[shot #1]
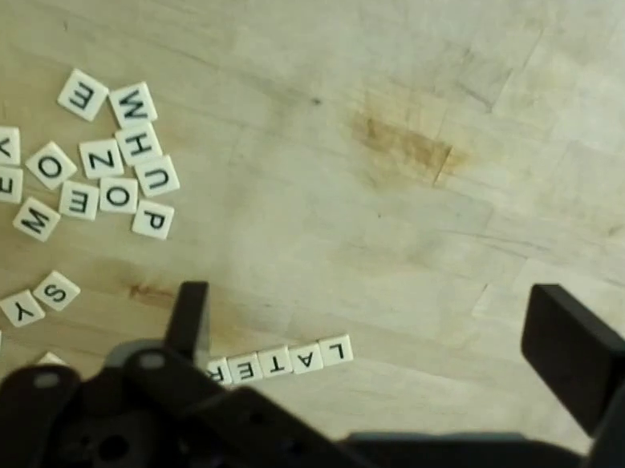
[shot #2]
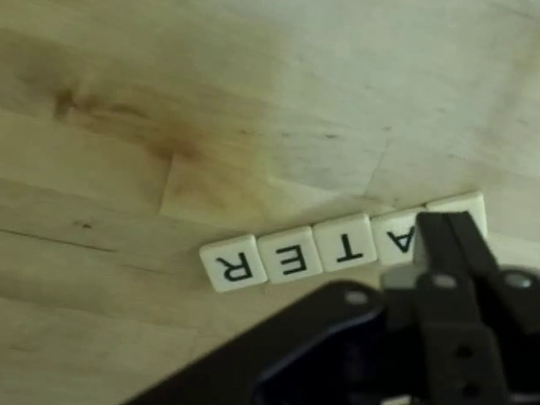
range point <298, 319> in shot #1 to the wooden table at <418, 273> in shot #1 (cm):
7.5
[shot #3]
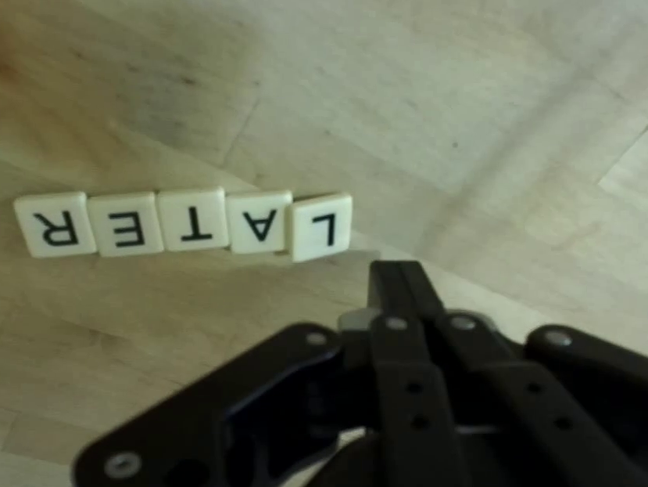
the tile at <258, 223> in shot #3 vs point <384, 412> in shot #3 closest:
point <384, 412> in shot #3
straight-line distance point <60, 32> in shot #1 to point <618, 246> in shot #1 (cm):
32.7
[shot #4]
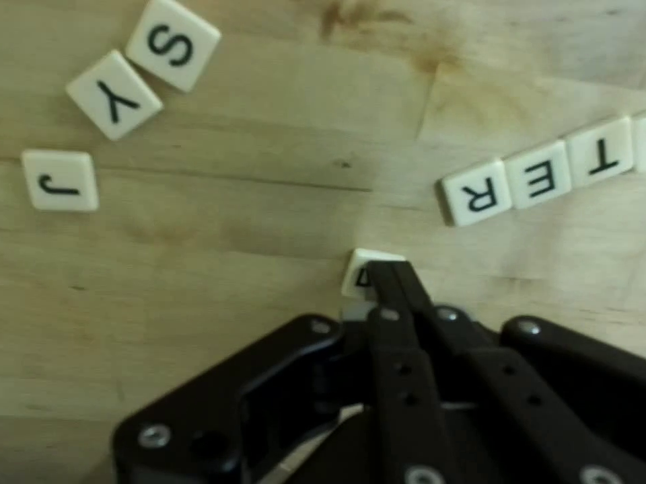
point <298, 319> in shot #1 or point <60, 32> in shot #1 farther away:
point <298, 319> in shot #1
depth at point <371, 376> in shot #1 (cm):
37.6
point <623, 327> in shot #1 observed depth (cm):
39.2
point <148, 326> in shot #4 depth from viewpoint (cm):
18.2
